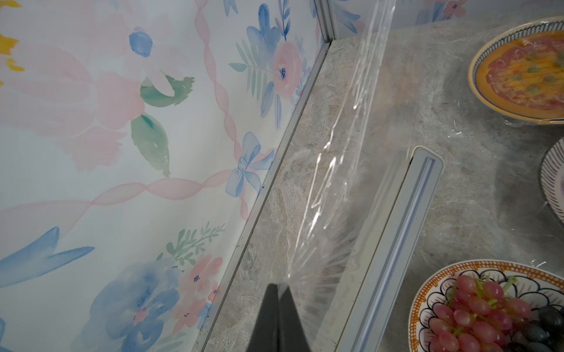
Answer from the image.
Question: How far off is the grapes at x=476, y=308 from the spot at x=237, y=27? Reply in plain English.
Answer: Roughly 537 mm in a straight line.

Question: which one closer to camera, the spot at x=459, y=48 or the grapes at x=476, y=308? Reply in plain English.
Answer: It's the grapes at x=476, y=308.

Question: how much farther is the spot at x=237, y=27 compared to the spot at x=439, y=211
Reply in plain English.
Answer: The spot at x=237, y=27 sits 58 mm further back.

